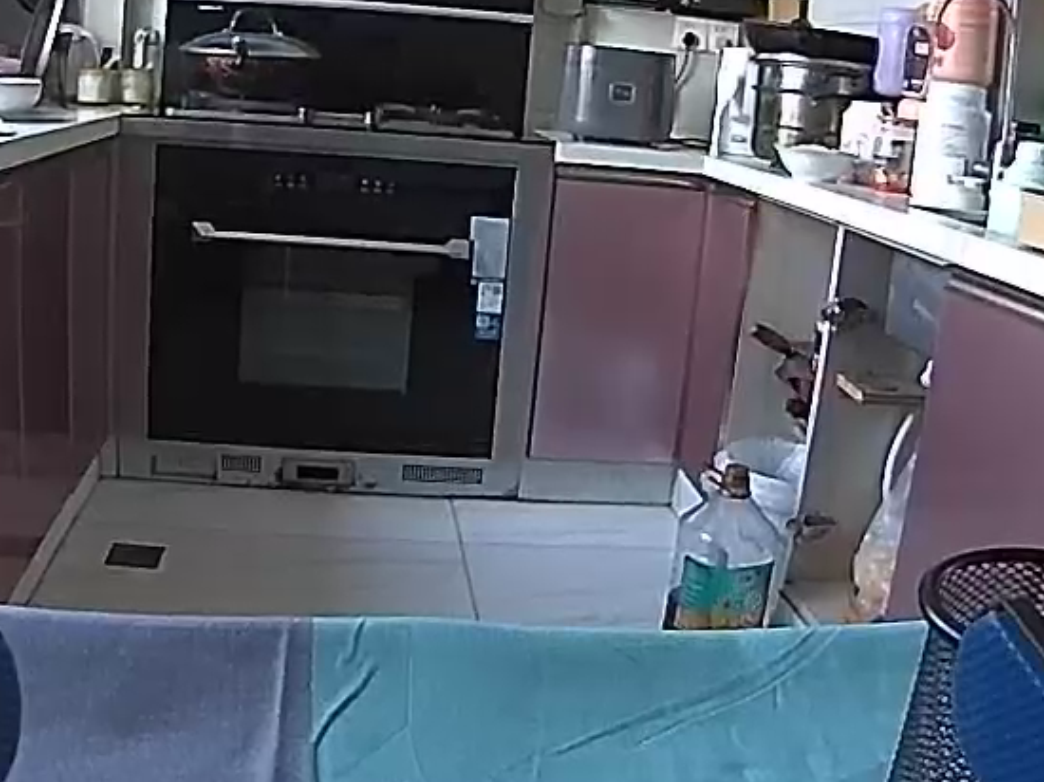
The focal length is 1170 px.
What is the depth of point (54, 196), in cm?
192.2
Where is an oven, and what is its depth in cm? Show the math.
Location: (340, 291)
Opposite edges: (139, 294), (535, 320)
Span in the image = sqrt((535 - 139)^2 + (320 - 294)^2) = 397 px
True span ≈ 82.2 cm
Distance = focal length * true span / span in the image = 1170 * 82.2 / 397 = 242.3 cm
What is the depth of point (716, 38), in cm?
285.6
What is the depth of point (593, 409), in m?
2.493
